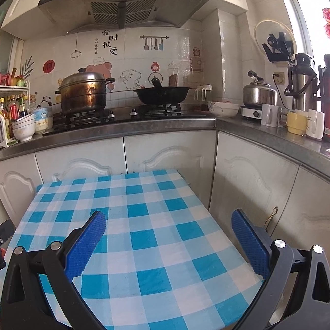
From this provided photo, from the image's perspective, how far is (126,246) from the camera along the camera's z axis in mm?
304

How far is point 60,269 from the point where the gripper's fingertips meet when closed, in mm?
98

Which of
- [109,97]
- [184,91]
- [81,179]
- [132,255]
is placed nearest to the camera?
[132,255]

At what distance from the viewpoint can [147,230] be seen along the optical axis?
0.354 meters

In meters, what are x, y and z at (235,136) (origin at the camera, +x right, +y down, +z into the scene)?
(0.272, -0.110, 0.552)

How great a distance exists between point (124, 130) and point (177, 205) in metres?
0.325

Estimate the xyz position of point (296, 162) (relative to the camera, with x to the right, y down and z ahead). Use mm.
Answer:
(343, -9, 303)

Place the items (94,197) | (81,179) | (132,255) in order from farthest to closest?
(81,179), (94,197), (132,255)

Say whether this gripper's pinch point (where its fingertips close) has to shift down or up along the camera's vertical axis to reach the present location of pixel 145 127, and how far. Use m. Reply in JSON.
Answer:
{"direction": "up", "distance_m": 0.179}

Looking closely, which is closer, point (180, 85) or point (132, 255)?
point (132, 255)

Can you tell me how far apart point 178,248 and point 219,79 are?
990 mm

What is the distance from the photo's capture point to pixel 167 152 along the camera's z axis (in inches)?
25.89

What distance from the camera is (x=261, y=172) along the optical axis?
443 mm

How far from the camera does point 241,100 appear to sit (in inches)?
36.46

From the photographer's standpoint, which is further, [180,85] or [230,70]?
[180,85]

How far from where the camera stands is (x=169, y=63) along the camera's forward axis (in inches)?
37.97

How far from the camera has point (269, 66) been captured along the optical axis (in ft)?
2.302

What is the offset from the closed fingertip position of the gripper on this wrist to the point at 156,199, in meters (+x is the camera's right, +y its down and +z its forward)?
(-0.030, 0.067, 0.346)

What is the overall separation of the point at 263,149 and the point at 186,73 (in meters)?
0.891

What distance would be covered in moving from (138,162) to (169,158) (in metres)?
0.132

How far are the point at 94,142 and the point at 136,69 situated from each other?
689mm

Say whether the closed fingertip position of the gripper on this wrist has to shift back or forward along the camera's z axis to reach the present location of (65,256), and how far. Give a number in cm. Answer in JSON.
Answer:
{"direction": "back", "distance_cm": 6.9}

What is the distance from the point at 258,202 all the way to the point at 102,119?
749 millimetres

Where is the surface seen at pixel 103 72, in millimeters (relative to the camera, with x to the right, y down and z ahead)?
(-425, -640, 878)

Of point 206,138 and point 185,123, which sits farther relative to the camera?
point 206,138

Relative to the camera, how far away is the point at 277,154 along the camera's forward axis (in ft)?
1.209

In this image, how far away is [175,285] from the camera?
0.720 ft
